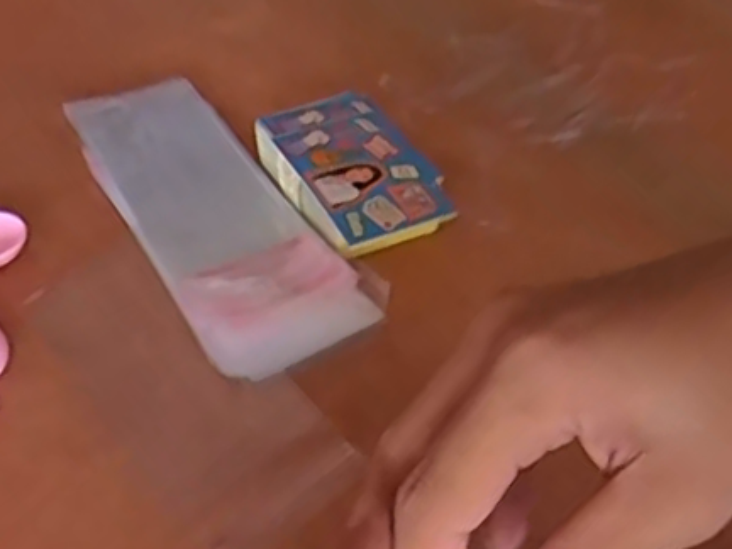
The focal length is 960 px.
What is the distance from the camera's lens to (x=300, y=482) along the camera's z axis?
380mm

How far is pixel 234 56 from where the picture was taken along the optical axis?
0.639 metres

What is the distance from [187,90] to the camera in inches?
23.01

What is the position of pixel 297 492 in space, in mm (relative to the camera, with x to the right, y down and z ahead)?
(-27, 85, 376)

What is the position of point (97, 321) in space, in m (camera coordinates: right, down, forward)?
(-0.126, 0.022, 0.450)

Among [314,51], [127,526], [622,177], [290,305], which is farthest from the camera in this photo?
[314,51]

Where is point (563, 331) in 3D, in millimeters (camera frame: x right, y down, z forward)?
(46, 13, 221)

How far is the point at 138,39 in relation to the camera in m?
0.652

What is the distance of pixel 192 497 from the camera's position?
0.377 meters

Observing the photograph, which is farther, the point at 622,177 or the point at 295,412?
the point at 622,177

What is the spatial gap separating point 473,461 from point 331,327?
235 millimetres

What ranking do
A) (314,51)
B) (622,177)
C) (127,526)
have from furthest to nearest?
(314,51) → (622,177) → (127,526)

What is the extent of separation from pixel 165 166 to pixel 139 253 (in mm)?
68

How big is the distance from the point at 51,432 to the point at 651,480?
26.5 cm

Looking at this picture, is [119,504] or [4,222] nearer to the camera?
[119,504]

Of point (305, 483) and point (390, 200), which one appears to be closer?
point (305, 483)

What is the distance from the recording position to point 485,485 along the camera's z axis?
0.216 m

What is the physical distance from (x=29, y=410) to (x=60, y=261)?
9.9 centimetres

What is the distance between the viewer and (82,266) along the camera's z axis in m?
0.480

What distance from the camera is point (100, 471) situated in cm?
38.6

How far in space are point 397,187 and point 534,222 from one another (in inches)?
3.51

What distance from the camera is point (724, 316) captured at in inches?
8.77

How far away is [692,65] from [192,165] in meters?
0.349
